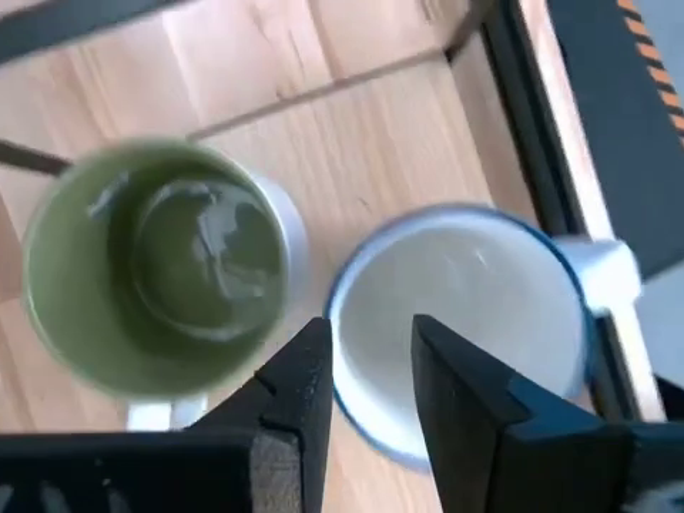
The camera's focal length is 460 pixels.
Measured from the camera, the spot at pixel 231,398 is 7 centimeters away.
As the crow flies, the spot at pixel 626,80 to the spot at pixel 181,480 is 135 centimeters.
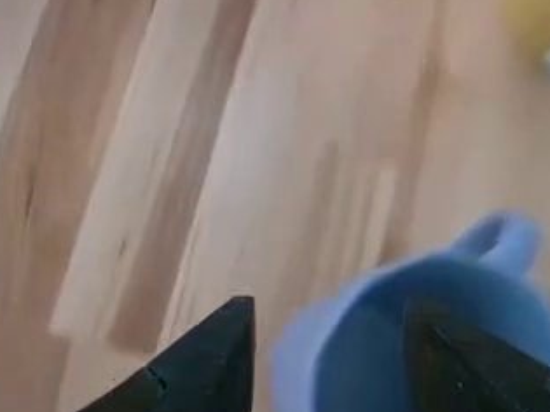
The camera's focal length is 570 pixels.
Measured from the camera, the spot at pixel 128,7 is 26 centimeters away.
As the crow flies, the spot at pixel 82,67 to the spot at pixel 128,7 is 4 centimeters.
